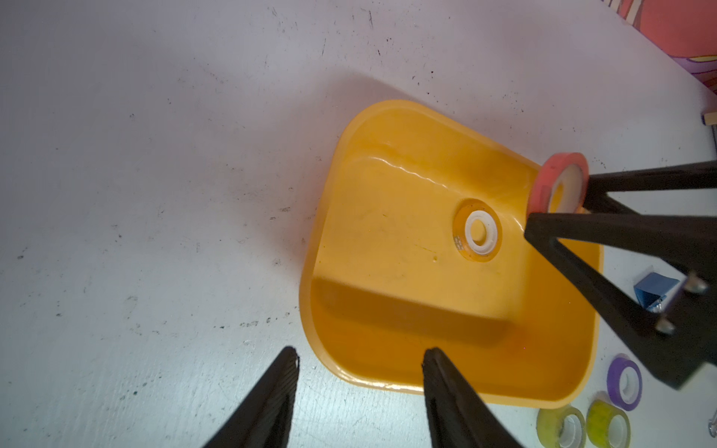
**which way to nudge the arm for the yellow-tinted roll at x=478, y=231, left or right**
Right

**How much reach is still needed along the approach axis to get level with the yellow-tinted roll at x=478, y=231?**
0.156 meters

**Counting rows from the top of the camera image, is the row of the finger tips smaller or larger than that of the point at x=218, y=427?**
Smaller

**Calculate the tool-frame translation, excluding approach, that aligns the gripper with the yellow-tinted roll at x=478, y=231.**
Right: 0.119 meters, down: 0.034 meters

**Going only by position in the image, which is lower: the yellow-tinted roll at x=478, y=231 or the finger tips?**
The finger tips

